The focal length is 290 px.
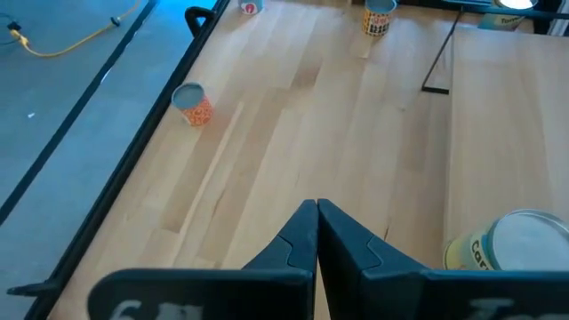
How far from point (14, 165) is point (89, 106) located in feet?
1.75

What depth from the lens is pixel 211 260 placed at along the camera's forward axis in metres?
0.47

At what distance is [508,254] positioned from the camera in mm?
213

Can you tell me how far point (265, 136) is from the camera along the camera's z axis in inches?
22.12

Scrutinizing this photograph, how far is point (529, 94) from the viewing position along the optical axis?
37.7 centimetres

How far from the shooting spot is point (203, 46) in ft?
2.25

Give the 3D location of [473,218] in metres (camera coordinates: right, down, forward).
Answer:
(0.205, 0.061, 0.314)

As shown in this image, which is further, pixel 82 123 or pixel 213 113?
pixel 82 123

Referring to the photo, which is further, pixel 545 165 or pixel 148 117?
pixel 148 117

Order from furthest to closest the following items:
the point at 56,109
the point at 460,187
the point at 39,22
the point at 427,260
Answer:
the point at 39,22 → the point at 56,109 → the point at 427,260 → the point at 460,187

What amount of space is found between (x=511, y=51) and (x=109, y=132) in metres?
1.92

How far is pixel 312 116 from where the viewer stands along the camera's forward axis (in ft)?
1.88

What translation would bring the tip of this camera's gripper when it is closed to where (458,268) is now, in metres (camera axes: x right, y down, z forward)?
(0.151, 0.080, 0.158)

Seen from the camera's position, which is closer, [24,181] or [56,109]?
[24,181]

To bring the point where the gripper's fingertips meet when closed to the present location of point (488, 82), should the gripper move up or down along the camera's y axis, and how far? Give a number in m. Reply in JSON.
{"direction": "up", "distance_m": 0.130}

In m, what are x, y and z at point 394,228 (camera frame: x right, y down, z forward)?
(0.173, 0.107, 0.463)

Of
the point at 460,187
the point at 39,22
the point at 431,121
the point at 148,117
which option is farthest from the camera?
the point at 39,22

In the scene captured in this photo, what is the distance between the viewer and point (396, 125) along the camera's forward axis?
545 mm

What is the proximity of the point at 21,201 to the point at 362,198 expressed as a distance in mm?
1932

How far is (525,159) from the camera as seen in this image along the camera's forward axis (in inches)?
13.33

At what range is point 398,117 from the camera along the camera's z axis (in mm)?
552

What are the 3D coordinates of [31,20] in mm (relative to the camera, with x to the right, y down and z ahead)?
(-2044, -1143, 2281)

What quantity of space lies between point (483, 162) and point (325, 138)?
0.870ft

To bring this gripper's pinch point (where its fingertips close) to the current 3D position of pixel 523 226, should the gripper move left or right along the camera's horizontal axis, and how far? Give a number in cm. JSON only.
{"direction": "right", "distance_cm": 17.2}

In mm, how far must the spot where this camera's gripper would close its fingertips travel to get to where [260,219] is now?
393

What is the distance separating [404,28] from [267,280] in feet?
2.45

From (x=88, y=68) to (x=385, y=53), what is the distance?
2150mm
